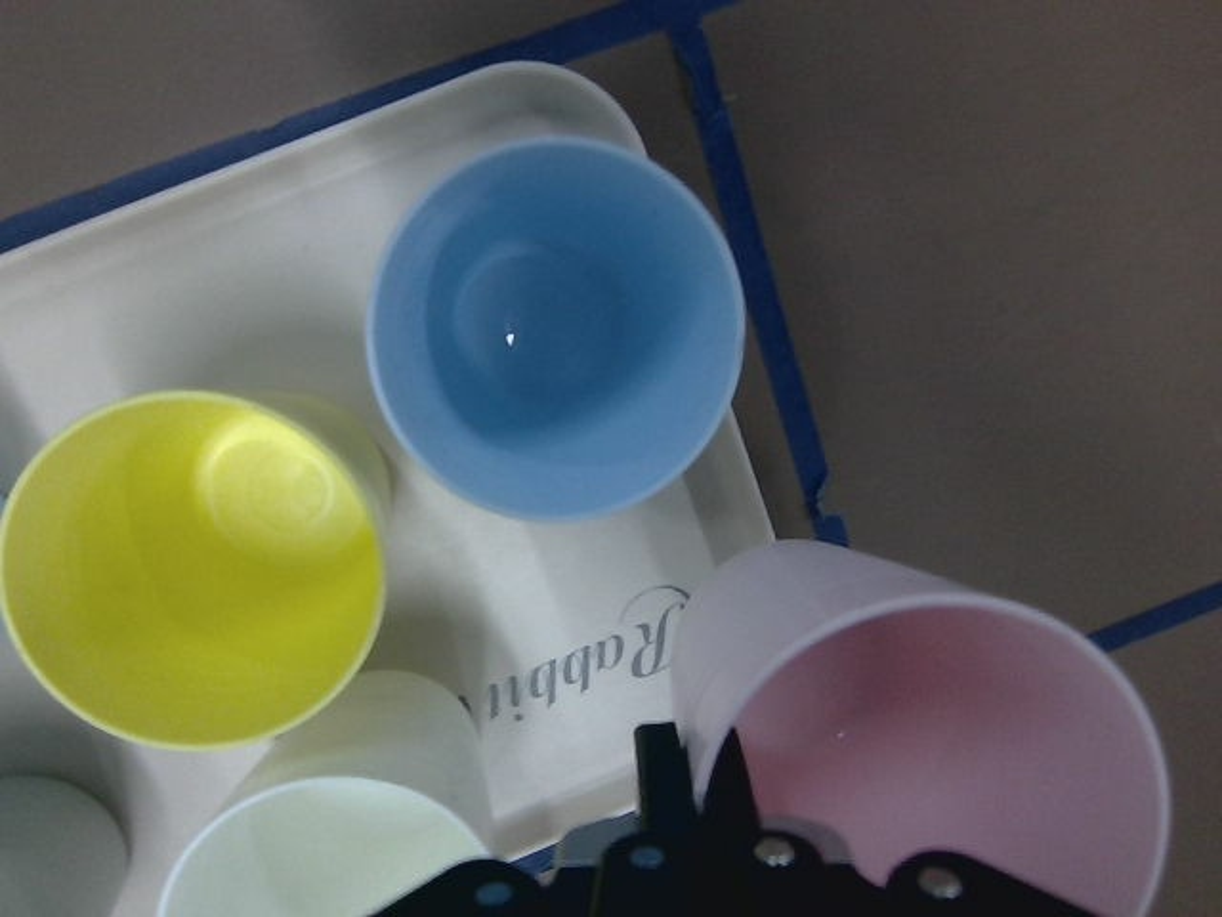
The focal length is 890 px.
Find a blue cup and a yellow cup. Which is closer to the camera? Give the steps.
Blue cup: at (554, 335), depth ≈ 25.2 cm
Yellow cup: at (193, 574), depth ≈ 22.3 cm
Comparison: 22.3 < 25.2
Answer: yellow cup
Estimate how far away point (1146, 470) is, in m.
0.294
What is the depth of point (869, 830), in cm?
19.1
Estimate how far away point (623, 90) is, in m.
0.249
